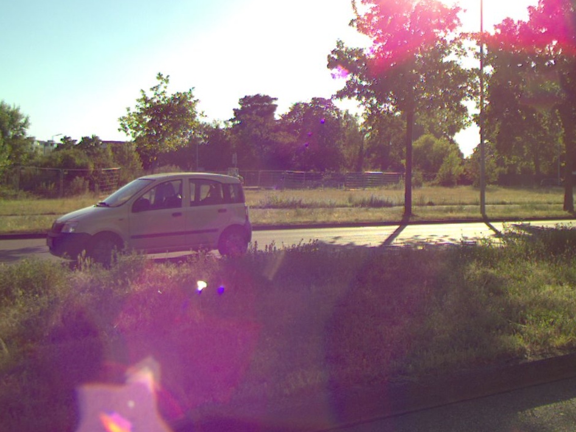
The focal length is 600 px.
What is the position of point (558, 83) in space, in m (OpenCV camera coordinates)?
(12.35, -5.84, 26.96)

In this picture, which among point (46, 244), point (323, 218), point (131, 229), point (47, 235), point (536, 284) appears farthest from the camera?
point (323, 218)

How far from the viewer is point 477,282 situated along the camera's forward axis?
6852mm

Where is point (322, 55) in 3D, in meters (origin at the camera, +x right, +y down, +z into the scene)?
(1.36, -5.95, 22.72)

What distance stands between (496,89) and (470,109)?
4.57 feet

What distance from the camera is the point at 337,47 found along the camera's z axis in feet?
72.5

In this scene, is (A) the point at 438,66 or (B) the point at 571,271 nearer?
(B) the point at 571,271

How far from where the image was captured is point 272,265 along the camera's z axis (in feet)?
24.2

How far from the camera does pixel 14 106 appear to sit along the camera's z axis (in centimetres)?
7672

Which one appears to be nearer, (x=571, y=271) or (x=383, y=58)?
(x=571, y=271)

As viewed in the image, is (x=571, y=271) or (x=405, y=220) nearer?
(x=571, y=271)

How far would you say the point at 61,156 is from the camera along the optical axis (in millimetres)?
43319

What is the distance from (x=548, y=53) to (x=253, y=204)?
20.1 meters

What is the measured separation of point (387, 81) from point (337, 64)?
2.85 metres

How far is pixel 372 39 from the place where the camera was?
22.4m

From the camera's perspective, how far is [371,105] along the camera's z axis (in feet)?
77.4

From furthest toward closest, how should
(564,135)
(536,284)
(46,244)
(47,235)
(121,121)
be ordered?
(564,135), (121,121), (47,235), (46,244), (536,284)

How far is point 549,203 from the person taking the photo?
31036mm

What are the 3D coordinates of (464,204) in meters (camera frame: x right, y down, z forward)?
(8.42, -0.54, 28.57)

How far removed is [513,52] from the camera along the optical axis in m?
25.8

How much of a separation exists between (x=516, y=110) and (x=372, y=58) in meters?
8.39

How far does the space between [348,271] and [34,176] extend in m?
38.6

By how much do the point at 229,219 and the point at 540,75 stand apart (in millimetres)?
21545
